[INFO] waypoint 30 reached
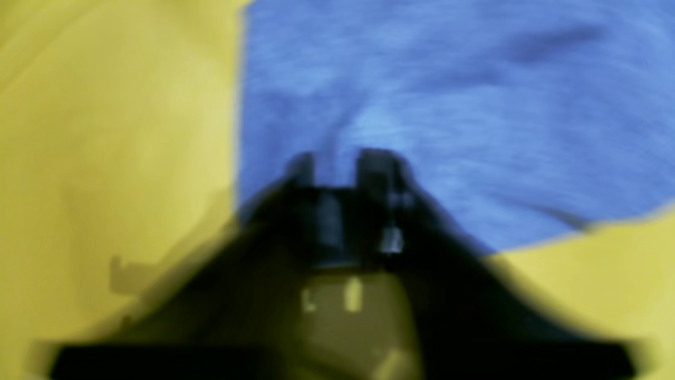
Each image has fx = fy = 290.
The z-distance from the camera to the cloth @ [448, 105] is 12.6 centimetres.
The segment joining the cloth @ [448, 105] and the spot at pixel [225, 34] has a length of 10.4 centimetres.
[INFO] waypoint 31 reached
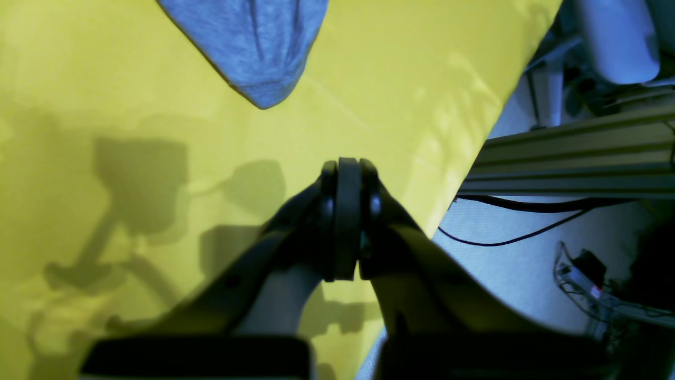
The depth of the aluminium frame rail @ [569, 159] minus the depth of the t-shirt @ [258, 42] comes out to 10.3 centimetres.
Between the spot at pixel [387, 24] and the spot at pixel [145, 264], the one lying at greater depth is the spot at pixel [387, 24].
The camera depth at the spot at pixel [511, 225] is 122.6 centimetres.
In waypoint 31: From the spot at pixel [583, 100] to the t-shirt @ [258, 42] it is 181.0 centimetres.
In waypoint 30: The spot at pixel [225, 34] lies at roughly 12.7 centimetres from the camera.
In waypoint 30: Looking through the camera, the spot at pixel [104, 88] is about 12.6 centimetres away.
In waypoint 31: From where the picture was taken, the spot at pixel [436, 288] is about 6.1 centimetres away.
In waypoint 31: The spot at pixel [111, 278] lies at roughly 17.2 centimetres from the camera.
